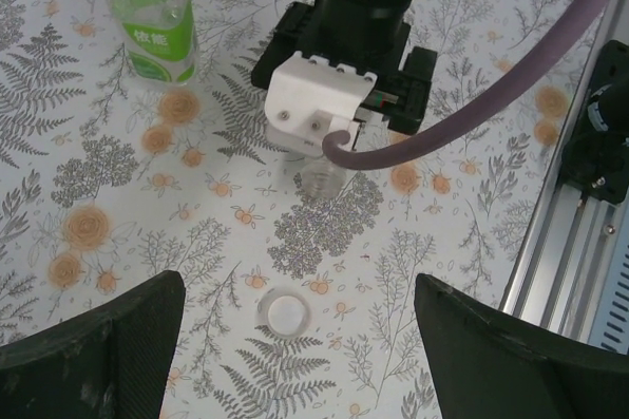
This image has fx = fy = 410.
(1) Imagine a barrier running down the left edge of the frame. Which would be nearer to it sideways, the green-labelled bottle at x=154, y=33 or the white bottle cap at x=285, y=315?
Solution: the green-labelled bottle
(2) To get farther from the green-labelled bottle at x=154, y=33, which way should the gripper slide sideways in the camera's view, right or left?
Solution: right
